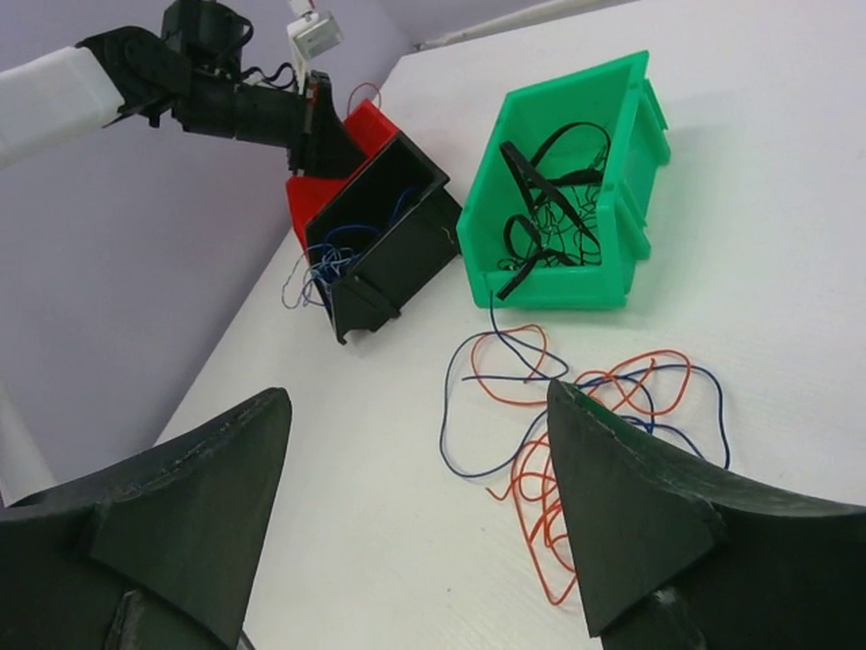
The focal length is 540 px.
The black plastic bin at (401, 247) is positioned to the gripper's left.
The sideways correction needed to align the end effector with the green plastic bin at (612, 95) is 14.0 centimeters right.
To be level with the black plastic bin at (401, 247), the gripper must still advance 27.5 centimeters.
